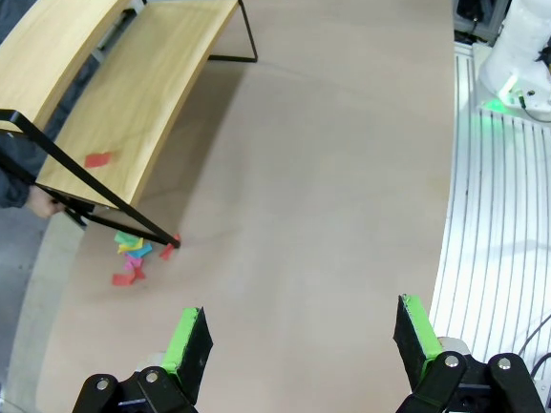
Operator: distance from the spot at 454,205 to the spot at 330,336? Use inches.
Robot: 15.5 in.
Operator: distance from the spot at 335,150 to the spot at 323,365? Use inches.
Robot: 13.4 in.
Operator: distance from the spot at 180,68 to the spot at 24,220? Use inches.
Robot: 70.2 in.
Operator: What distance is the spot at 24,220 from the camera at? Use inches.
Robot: 64.5 in.
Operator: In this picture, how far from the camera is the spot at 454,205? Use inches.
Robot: 25.6 in.
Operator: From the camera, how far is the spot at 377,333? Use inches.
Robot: 17.7 in.
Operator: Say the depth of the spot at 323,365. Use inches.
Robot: 17.5 in.
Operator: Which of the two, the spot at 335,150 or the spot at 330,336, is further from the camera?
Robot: The spot at 335,150.
